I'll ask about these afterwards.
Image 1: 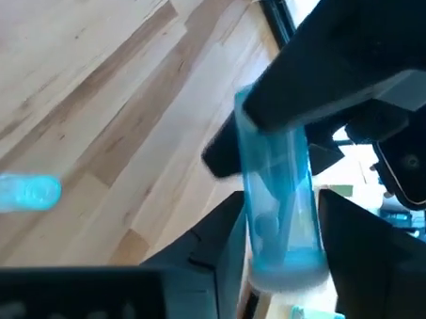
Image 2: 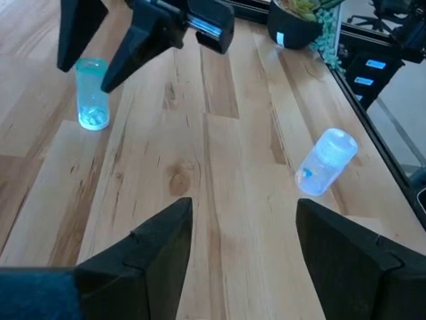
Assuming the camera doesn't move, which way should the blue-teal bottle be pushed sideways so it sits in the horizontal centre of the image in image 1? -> right
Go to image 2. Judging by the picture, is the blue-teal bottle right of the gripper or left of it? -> right
